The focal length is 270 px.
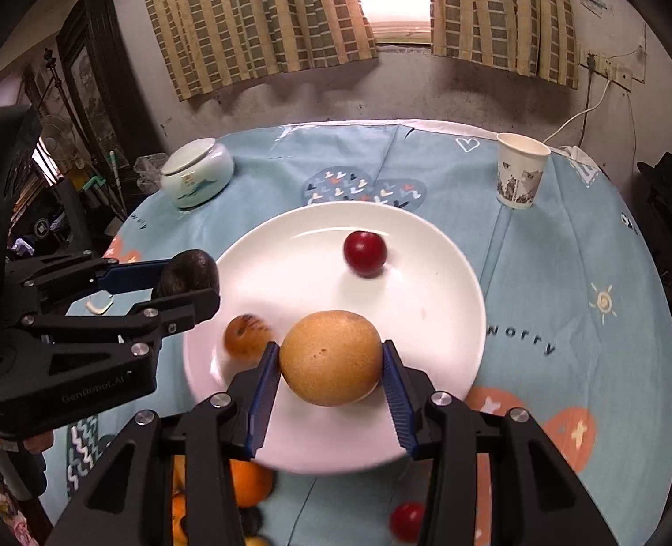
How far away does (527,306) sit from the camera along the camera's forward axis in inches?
7.95

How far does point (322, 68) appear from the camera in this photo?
2.533ft

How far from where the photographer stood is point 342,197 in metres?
0.343

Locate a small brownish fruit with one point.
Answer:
[246, 336]

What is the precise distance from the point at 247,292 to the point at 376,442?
0.610 ft

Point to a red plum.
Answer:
(407, 521)

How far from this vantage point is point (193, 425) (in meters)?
0.057

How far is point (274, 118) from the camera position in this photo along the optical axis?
0.990m

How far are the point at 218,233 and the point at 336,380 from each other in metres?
0.308

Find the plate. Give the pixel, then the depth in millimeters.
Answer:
[446,300], 213 millimeters

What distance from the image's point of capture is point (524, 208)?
10.77 inches

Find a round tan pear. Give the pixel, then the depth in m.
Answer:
(332, 358), 0.097 m

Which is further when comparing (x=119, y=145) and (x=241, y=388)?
(x=119, y=145)

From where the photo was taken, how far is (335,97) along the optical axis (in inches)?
33.75

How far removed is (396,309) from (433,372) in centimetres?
6.4

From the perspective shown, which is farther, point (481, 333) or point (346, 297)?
point (346, 297)

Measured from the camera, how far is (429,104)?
2.528ft

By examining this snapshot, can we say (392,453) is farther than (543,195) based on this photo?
No

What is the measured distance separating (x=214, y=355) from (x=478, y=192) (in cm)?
35.2

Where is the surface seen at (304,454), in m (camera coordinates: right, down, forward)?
(-0.021, 0.121, 0.151)

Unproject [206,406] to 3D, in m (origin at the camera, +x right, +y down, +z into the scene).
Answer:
(-0.039, 0.040, 0.067)
